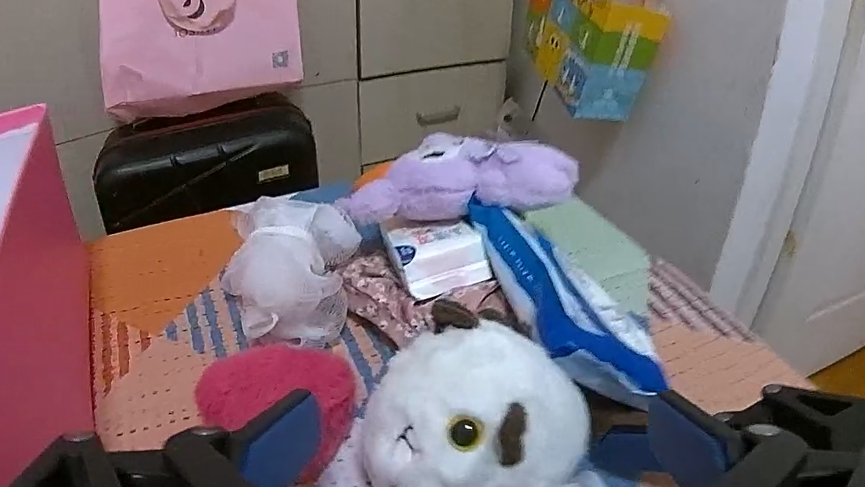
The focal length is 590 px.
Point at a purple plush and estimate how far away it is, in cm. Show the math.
Pixel: (431, 182)
Opposite edges: (375, 179), (578, 169)
Apparent size = √((578 − 375)² + (179 − 169)²) = 203 px
Actual size ≈ 10.9 cm
Distance from the camera = focal length × actual size / apparent size = 590 × 10.9 / 203 = 31.7 cm
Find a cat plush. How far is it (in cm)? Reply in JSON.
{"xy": [474, 426], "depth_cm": 17.0}
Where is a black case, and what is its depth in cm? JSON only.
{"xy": [170, 167], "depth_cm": 74.9}
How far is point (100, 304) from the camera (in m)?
0.284
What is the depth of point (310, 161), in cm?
87.1
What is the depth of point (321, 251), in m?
0.274
